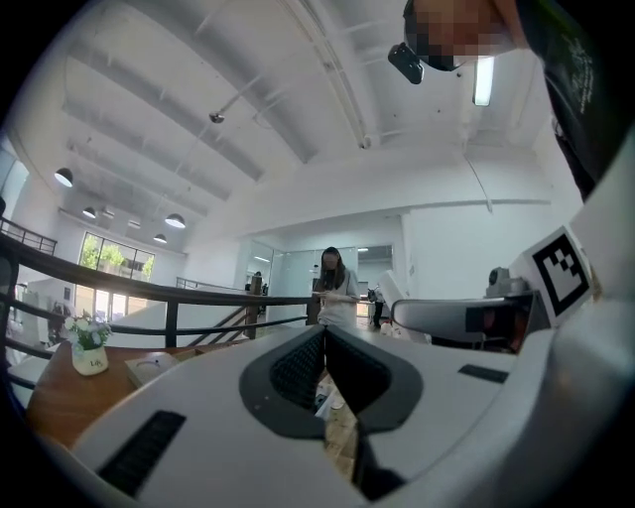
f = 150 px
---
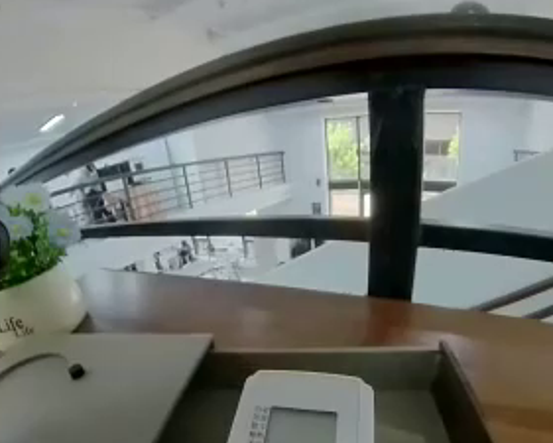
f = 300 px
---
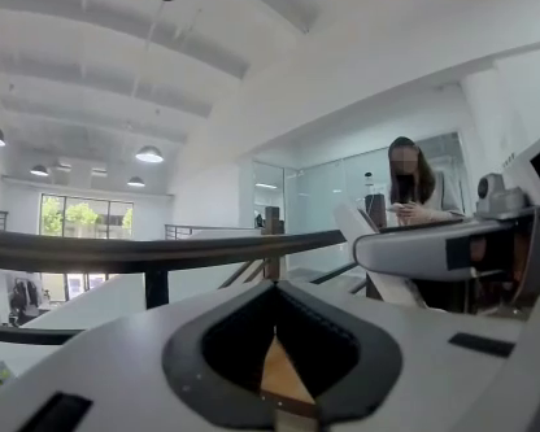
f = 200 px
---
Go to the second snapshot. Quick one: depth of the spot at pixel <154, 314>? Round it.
The depth is 0.3 m.
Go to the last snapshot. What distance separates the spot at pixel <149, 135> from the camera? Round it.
I'd estimate 4.1 m.
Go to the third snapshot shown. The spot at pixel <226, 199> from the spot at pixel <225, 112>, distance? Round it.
Straight line: 1.7 m.
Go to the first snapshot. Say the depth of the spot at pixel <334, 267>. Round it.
1.4 m or so.
